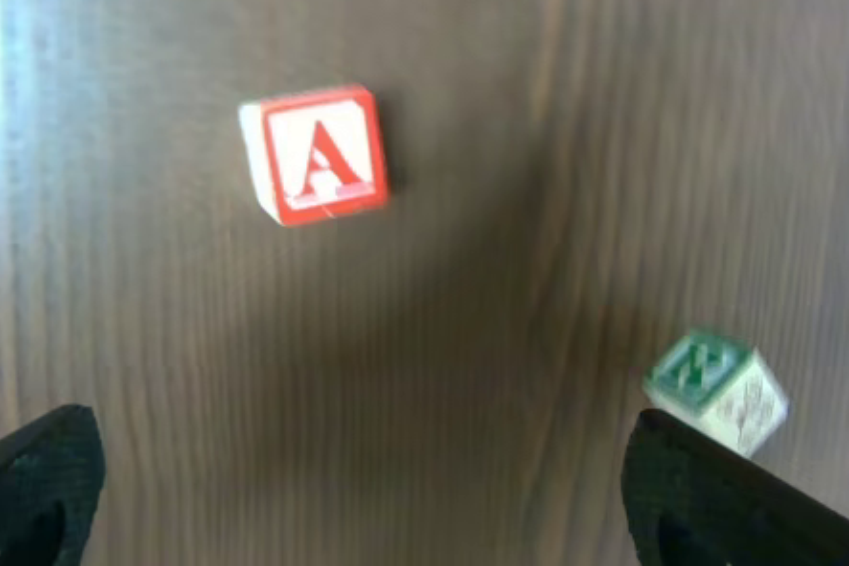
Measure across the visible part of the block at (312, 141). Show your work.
Real size ≈ 3.2 cm
Endpoints: (304, 92), (325, 219)
Size in pixels = sqrt((325 - 304)^2 + (219 - 92)^2) = 129 px
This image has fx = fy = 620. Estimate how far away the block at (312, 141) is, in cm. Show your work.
Depth = focal length * real size / size in pixels = 620 * 3.2 / 129 = 15.4 cm
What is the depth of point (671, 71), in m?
0.22
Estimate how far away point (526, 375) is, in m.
0.23
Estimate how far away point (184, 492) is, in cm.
19.4
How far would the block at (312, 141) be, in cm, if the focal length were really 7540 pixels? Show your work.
Depth = focal length * real size / size in pixels = 7540 * 3.2 / 129 = 187.0 cm
